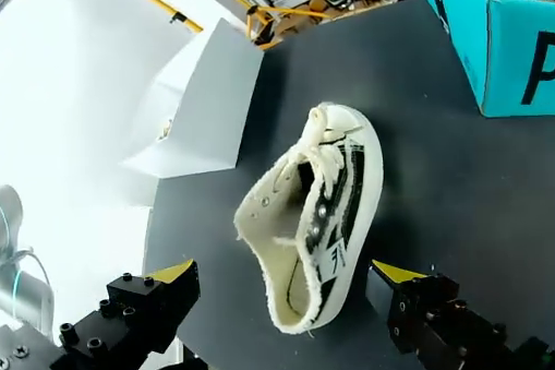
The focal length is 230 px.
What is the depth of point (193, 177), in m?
0.504
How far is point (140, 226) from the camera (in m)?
1.067
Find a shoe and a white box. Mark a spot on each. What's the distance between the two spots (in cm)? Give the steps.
Shoe: at (303, 219), depth ~ 17.2 cm
White box: at (190, 119), depth ~ 33.7 cm
Difference in the image plane ~ 21.0 cm
Depth difference = 33.7 - 17.2 = 16.5 cm
Distance = sqrt(difference in the image plane**2 + depth difference**2) = sqrt(21.0**2 + 16.5**2) = 26.7 cm
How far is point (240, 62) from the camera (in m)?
0.422
